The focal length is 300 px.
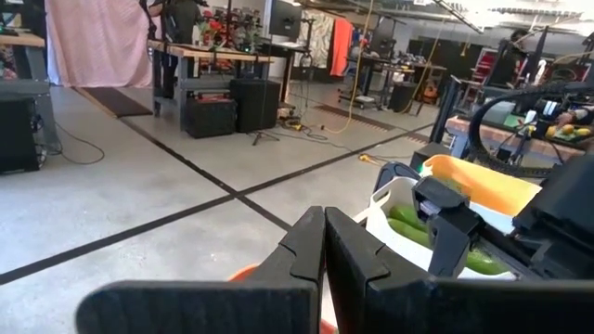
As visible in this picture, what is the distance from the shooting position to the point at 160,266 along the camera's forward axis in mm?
1472

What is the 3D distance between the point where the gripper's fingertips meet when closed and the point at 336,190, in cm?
249.9

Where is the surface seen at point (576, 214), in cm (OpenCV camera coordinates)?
(15.9, 2.6, 17.0)

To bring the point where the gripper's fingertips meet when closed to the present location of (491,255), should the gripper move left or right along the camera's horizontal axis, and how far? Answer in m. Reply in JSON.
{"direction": "right", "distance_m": 0.124}

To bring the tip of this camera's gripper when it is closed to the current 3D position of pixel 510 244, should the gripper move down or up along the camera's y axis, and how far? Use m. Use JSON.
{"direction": "down", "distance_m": 0.030}

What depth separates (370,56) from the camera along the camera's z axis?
5374mm

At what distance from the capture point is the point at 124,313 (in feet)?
0.116

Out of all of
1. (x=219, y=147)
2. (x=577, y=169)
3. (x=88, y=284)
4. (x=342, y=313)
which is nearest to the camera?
(x=342, y=313)

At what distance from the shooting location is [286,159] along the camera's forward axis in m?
3.058

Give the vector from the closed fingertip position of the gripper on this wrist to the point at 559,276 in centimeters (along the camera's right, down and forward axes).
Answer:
(13.6, 4.1, 5.7)

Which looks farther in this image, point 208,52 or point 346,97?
point 346,97

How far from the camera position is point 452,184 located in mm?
631

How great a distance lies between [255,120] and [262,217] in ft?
6.297

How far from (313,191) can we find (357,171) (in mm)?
758

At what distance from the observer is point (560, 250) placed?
6.70 inches

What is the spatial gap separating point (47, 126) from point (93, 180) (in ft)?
2.343

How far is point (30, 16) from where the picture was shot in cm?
250.8

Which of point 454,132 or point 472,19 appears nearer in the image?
point 454,132

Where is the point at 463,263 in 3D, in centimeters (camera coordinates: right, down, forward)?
(12.0, 6.9, 21.7)

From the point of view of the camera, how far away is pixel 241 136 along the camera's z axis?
3.499 meters

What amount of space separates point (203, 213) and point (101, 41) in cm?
363.3

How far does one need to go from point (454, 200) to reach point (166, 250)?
1.644 meters

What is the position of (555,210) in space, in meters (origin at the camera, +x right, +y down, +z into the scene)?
(0.152, 0.024, 0.176)

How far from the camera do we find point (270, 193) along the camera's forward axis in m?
2.346

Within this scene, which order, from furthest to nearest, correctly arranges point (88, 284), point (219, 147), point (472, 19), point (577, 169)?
point (472, 19) > point (219, 147) > point (88, 284) > point (577, 169)

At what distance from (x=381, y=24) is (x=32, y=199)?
17.574 feet
